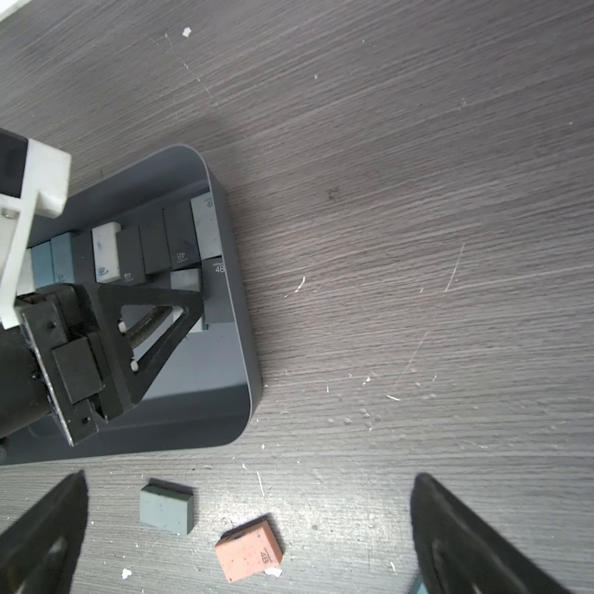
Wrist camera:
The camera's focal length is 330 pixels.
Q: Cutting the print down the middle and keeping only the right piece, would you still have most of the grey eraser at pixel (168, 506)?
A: no
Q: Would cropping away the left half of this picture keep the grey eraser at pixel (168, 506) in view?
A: no
